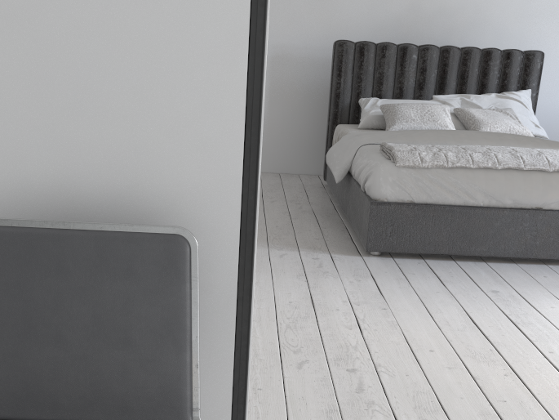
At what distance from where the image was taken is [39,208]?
1403mm

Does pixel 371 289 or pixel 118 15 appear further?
pixel 371 289

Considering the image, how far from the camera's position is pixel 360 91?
5844 millimetres

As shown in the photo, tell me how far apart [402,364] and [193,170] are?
1565 millimetres

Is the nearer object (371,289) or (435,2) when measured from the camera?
(371,289)

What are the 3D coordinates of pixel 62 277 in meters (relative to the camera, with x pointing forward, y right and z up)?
(1.29, -0.39, -0.12)

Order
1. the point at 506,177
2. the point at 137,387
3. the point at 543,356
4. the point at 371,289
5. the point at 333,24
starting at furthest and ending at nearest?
the point at 333,24 → the point at 506,177 → the point at 371,289 → the point at 543,356 → the point at 137,387

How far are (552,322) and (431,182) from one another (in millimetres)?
1048

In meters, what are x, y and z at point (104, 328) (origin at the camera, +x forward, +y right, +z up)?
(1.30, -0.32, -0.21)

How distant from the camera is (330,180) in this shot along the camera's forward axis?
569 cm

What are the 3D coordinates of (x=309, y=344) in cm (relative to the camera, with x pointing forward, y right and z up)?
(281, 12, -52)

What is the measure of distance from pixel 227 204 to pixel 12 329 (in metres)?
0.46

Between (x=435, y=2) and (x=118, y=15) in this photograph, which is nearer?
(x=118, y=15)

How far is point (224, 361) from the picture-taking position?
149 centimetres

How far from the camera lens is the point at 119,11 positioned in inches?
52.3

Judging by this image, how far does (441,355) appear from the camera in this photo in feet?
9.14

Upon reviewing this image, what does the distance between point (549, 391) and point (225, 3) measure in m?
1.89

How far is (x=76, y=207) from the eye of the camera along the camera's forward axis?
1.41m

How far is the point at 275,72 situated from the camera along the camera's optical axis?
20.6ft

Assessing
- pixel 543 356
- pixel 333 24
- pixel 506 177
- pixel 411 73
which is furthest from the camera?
pixel 333 24

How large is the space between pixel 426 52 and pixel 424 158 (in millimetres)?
2105

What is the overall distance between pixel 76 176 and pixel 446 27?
213 inches

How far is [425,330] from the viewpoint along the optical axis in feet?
9.95
